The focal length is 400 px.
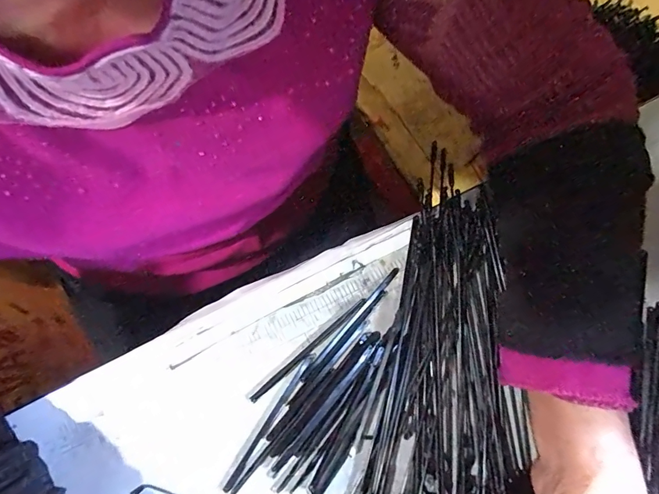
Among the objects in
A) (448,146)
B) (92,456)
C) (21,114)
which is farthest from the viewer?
(448,146)

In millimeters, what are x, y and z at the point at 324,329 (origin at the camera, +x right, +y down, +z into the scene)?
(-4, 57, 274)

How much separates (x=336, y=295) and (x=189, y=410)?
124mm

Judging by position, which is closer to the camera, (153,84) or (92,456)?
(153,84)

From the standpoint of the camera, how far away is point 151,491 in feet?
0.83

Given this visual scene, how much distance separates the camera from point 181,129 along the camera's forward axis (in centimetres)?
23.1

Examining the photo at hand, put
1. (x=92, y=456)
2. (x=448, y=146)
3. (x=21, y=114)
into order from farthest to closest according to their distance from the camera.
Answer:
(x=448, y=146), (x=92, y=456), (x=21, y=114)

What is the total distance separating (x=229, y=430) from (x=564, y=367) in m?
0.20

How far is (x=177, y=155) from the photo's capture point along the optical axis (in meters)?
0.24

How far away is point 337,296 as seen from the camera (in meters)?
0.28

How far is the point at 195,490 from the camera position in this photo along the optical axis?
25.3 cm

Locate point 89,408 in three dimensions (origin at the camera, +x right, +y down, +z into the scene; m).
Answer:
(-0.158, 0.107, 0.260)

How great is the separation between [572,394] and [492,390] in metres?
0.07

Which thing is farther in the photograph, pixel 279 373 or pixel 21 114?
pixel 279 373

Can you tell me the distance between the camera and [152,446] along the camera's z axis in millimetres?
258

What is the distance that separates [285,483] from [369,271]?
0.15m

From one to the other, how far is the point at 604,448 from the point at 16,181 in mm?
316

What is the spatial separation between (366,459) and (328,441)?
27mm

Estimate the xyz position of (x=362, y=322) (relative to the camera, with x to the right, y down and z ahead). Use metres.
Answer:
(0.023, 0.052, 0.274)

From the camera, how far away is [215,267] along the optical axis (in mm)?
357

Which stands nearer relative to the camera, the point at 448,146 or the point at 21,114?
the point at 21,114

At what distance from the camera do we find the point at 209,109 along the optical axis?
229mm

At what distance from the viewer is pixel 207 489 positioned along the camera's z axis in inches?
9.98
